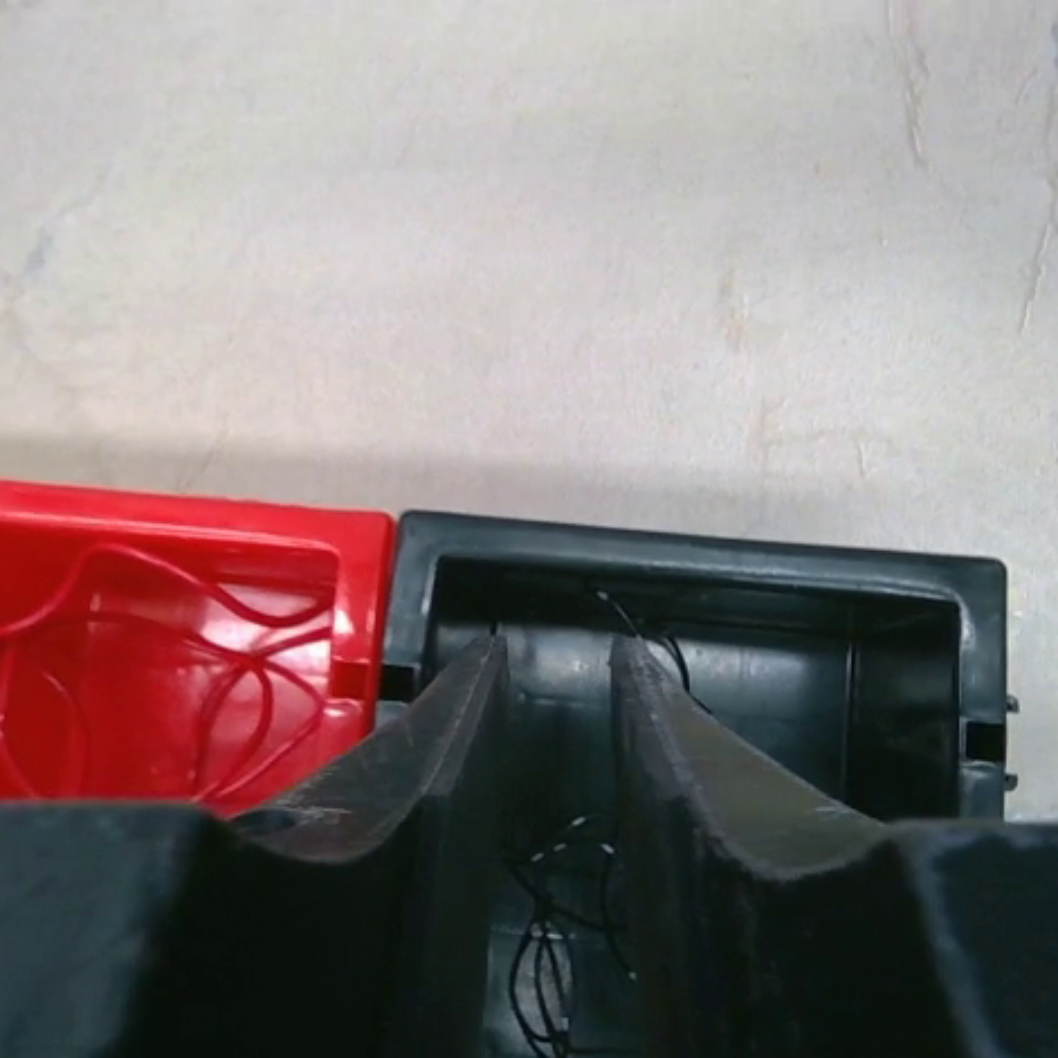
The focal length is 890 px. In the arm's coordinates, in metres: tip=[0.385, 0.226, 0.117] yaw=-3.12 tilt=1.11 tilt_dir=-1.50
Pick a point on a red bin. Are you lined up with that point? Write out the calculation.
Red bin: at (64, 600)
Where the gripper would land if lowered straight down: (597, 699)
Gap right in the picture ≈ -0.119 m
Gap up in the picture ≈ 0.019 m
Picture right, in the arm's axes = (cos(yaw), sin(yaw)) = (cos(-3.12), sin(-3.12)) = (-1.000, -0.022)
Picture up, in the arm's axes = (-sin(yaw), cos(yaw)) = (0.022, -1.000)
Move = gap right × picture right + gap up × picture up = -0.119 × (-1.000, -0.022) + 0.019 × (0.022, -1.000) = (0.119, -0.016) m
Target = tip + move = (0.385, 0.226) + (0.119, -0.016) = (0.504, 0.210) m
Length of the move = √(0.119² + (-0.016)²) = 0.120 m
Lined up (within 0.02 m)? 0.120 ≥ 0.02, so no
